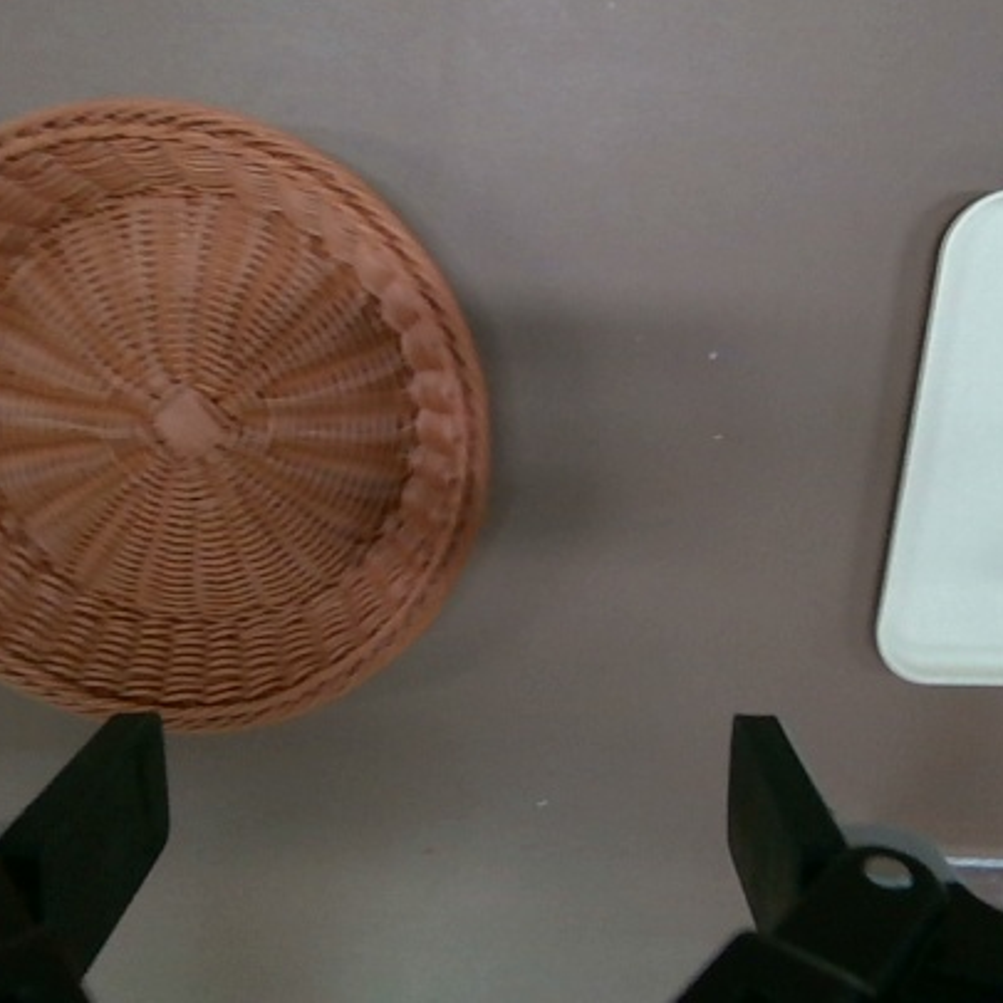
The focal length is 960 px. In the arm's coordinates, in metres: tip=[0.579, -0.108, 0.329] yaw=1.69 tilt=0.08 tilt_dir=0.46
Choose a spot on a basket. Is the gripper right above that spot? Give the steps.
Basket: pixel (159, 397)
Where the gripper would land: (478, 391)
Offset right in the image ≈ -0.156 m
Offset up in the image ≈ -0.008 m
Image right, in the arm's axes = (cos(yaw), sin(yaw)) = (cos(1.69), sin(1.69)) = (-0.119, 0.993)
Image up, in the arm's axes = (-sin(yaw), cos(yaw)) = (-0.993, -0.119)
Move = offset right * image right + offset up * image up = -0.156 * (-0.119, 0.993) + (-0.008) * (-0.993, -0.119) = (0.027, -0.154) m
New position = tip + move = (0.579, -0.108) + (0.027, -0.154) = (0.606, -0.262) m
Length of the move = sqrt(0.027^2 + (-0.154)^2) = 0.156 m
Lined up (within 0.02 m)? 0.156 >= 0.02, so no
